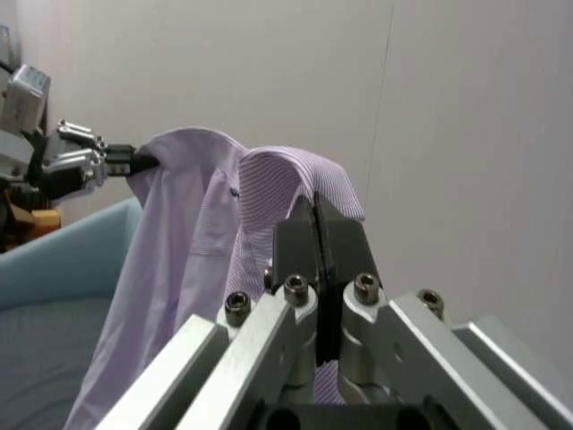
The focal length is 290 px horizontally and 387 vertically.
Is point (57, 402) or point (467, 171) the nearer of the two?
point (467, 171)

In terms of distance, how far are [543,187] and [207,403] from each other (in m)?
0.575

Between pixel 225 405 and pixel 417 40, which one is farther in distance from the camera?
pixel 417 40

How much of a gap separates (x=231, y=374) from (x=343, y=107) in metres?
0.651

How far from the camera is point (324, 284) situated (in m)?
0.101

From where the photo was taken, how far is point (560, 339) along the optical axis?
1.489 ft

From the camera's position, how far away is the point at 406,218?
601 millimetres

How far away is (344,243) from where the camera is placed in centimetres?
11.2

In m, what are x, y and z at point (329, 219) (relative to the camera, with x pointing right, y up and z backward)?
(0.019, -0.001, -0.122)

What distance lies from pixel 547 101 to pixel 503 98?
0.055 metres

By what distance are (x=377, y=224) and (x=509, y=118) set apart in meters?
0.270

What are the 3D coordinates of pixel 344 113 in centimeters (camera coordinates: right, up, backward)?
(13.7, 17.7, -66.2)

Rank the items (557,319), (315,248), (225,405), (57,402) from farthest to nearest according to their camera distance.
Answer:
(57,402), (557,319), (315,248), (225,405)

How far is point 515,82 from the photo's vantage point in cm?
46.0

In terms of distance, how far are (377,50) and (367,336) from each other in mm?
615

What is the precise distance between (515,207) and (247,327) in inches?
22.19

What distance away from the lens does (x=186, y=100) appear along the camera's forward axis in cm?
103.0

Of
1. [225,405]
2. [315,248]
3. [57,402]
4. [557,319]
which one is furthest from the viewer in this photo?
[57,402]

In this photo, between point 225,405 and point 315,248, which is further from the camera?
point 315,248

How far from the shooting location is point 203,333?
0.077 meters

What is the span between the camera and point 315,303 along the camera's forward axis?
3.67 inches

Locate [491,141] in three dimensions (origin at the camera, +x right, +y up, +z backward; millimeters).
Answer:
(351, 95, -487)

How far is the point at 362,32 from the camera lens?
2.044ft
